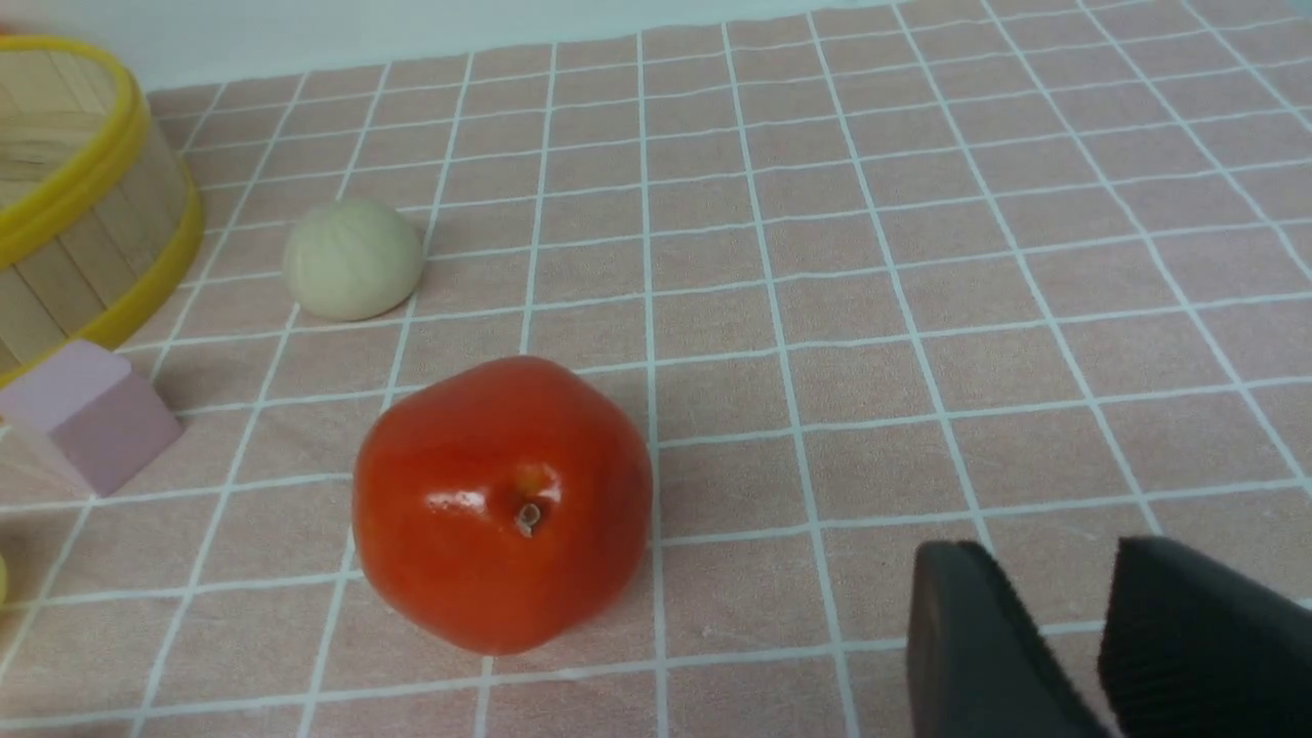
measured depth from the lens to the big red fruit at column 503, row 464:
22.2 centimeters
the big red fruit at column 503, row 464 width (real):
7.9 centimeters
